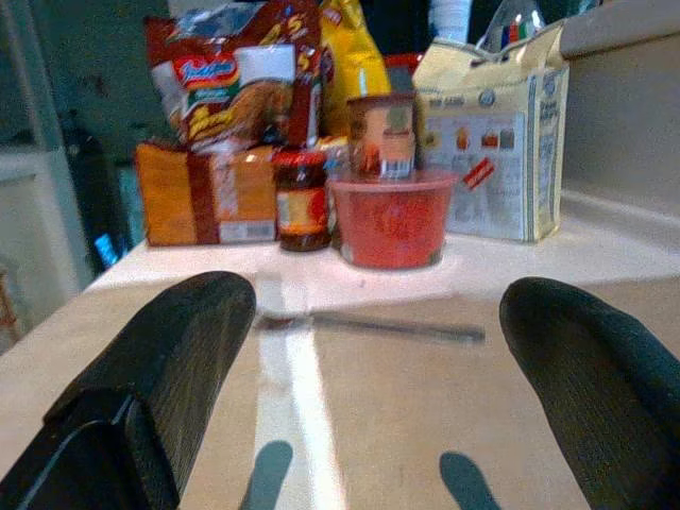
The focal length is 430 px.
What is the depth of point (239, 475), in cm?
17.1
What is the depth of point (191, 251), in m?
0.483
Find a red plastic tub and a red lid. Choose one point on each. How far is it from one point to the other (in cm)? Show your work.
Red plastic tub: pixel (393, 222), depth: about 37.7 cm
Red lid: pixel (287, 158), depth: about 44.3 cm
Offset in the image plane: about 12.4 cm
Depth offset = 44.3 - 37.7 = 6.6 cm
Distance = sqrt(offset in the image plane^2 + depth offset^2) = sqrt(12.4^2 + 6.6^2) = 14.0 cm
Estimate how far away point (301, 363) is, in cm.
25.0
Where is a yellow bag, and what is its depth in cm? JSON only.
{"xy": [353, 66], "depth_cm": 47.7}
